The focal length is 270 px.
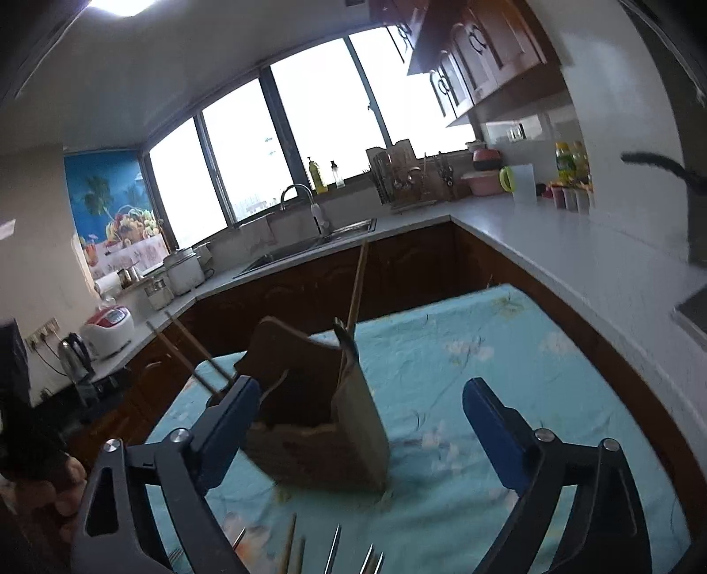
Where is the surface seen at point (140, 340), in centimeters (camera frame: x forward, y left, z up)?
(98.0, 104.6, -17.7)

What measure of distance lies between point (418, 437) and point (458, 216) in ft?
3.083

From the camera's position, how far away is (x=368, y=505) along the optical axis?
0.218m

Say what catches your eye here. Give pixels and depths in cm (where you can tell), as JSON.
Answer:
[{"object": "wooden utensil holder", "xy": [318, 415]}, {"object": "floral blue cloth", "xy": [477, 367], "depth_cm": 34.6}, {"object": "kitchen counter", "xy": [553, 239], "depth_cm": 51.5}, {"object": "wooden handle", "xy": [354, 318]}, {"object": "sink", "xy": [309, 245]}]

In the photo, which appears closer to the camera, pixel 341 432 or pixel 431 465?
pixel 341 432

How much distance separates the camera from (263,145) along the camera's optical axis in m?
1.683

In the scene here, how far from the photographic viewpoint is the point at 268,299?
4.428ft

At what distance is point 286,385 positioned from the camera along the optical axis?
240mm

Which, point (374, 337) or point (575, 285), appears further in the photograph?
point (374, 337)

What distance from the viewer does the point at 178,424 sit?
41.5 centimetres

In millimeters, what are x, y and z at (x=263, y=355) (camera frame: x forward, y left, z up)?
(251, 94, -51)

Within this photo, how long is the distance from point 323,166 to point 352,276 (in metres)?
0.914

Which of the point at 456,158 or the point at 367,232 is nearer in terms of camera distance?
the point at 367,232

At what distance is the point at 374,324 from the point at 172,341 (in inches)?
46.00

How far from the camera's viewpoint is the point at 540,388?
0.267 m

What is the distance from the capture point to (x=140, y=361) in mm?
917

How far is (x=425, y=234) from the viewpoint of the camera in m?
1.150

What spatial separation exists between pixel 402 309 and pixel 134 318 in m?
1.713
